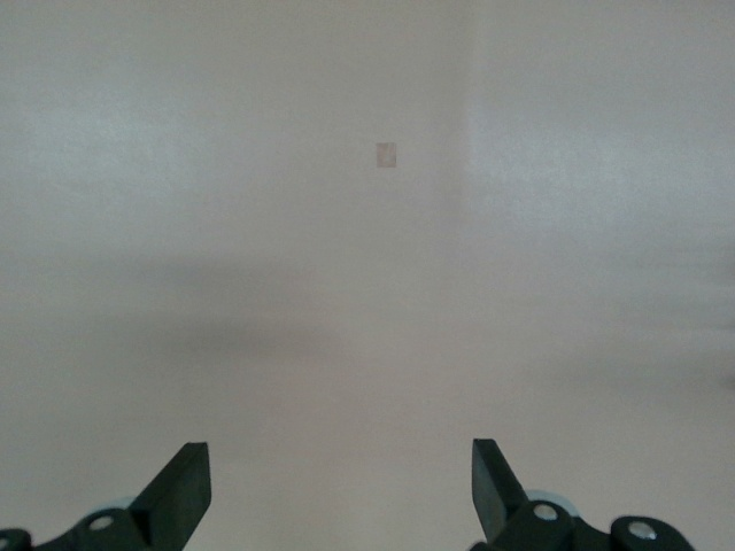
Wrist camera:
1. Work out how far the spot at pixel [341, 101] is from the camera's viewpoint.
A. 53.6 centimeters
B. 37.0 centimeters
A. 53.6 centimeters
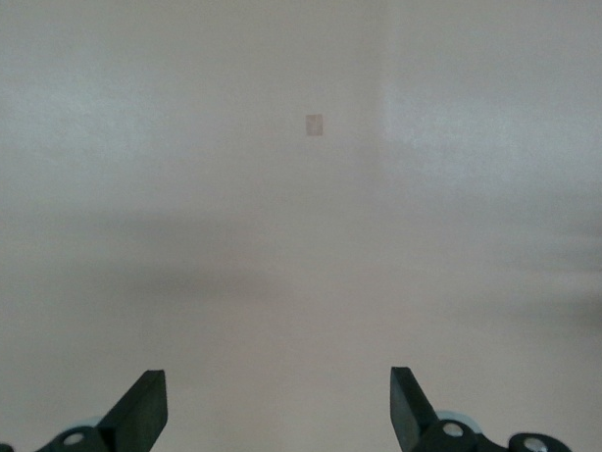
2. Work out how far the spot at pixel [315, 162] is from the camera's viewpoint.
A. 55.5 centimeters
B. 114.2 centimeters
A. 55.5 centimeters
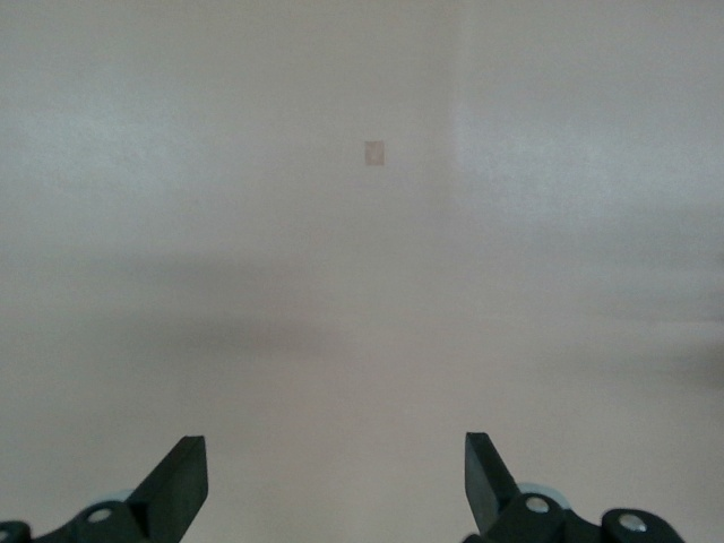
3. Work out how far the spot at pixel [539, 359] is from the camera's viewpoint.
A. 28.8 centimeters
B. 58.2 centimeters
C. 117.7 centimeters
B. 58.2 centimeters
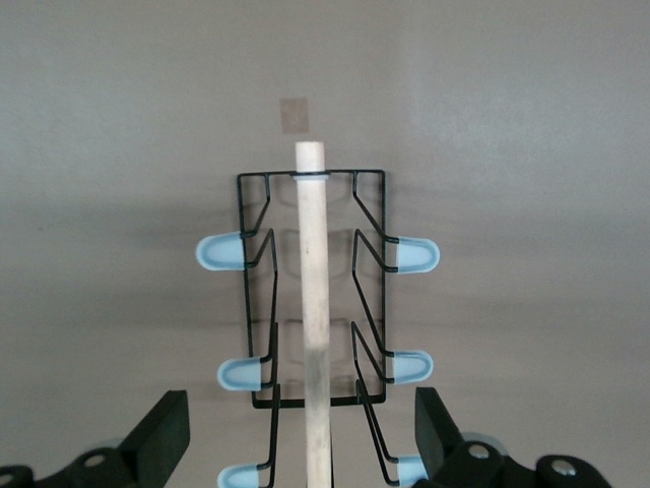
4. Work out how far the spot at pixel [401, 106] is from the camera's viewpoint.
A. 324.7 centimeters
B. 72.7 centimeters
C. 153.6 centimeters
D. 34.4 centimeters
D. 34.4 centimeters
